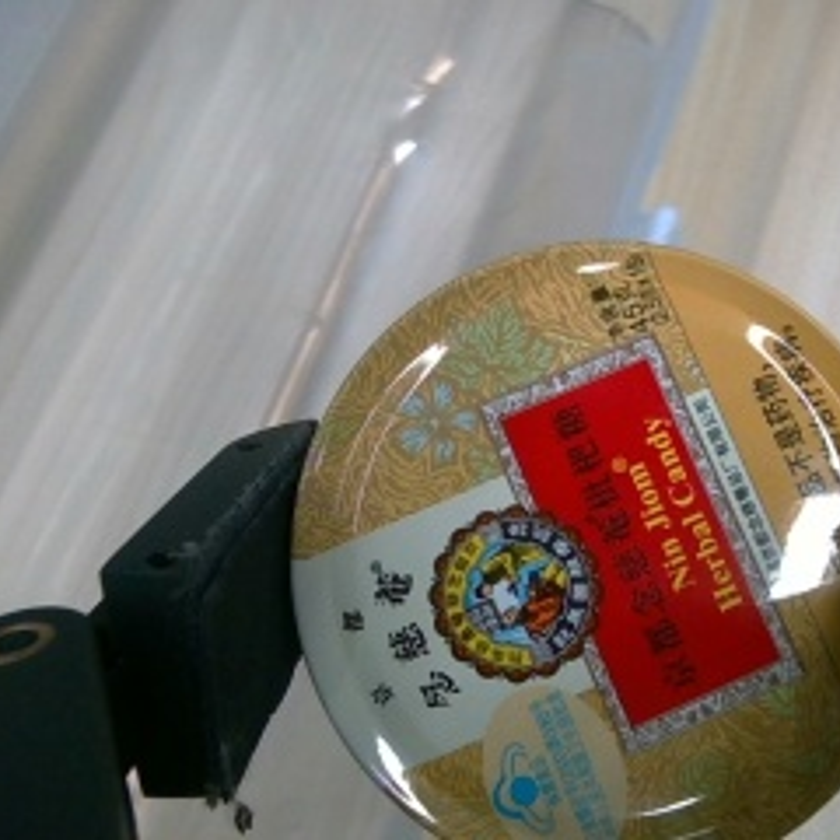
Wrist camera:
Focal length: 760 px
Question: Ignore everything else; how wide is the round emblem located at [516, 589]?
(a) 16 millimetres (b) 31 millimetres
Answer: a

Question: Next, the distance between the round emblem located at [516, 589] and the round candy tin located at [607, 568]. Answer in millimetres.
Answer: 9 millimetres

